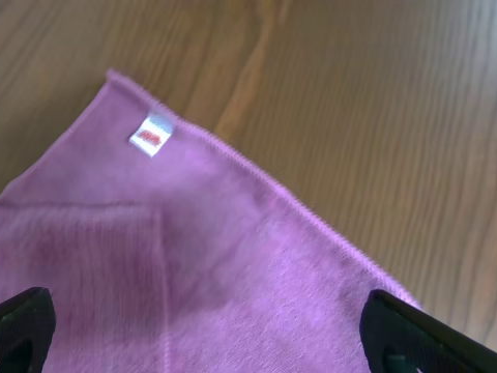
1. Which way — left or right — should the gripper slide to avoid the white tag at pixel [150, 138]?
right
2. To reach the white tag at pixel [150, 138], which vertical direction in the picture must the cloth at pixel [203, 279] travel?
up
